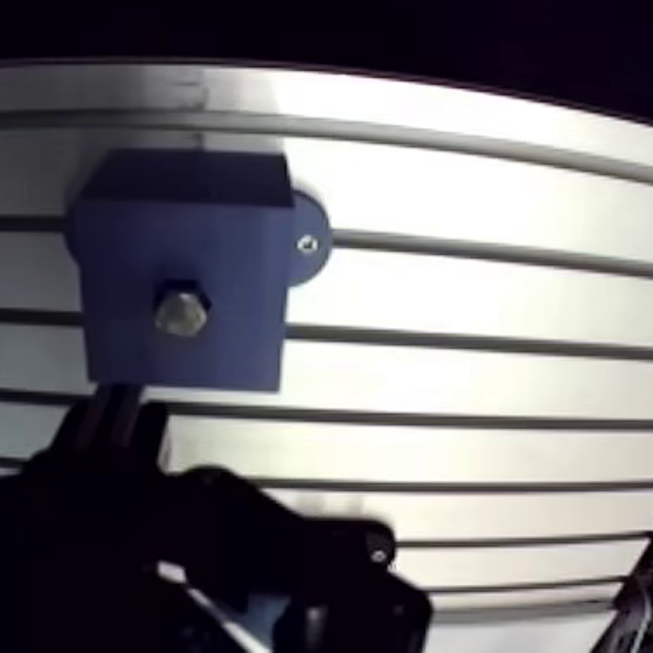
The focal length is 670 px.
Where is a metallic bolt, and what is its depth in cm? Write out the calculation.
Position in the image: (181, 311)
Endpoints: (155, 314), (207, 314)
Span in pixels = 207 - 155 = 52 px
Actual span ≈ 1.8 cm
Distance = focal length × actual span / span in pixels = 670 × 1.8 / 52 = 23.2 cm
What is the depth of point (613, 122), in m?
0.259
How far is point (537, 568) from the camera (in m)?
0.415
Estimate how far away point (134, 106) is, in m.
0.266
